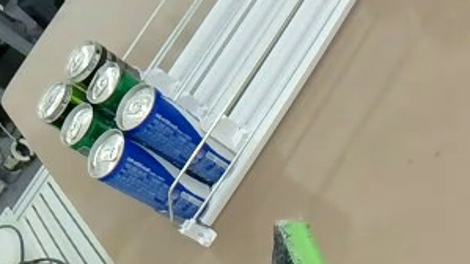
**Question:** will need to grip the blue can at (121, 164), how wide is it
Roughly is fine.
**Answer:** 49 mm

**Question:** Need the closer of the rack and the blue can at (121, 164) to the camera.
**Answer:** the blue can

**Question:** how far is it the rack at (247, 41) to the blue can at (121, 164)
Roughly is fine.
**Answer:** 255 mm

